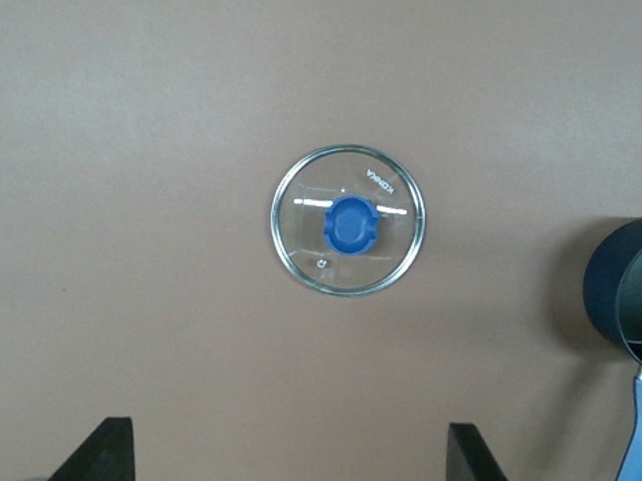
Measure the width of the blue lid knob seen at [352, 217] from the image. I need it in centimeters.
5.4cm
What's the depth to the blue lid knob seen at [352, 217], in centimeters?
About 55.5cm.
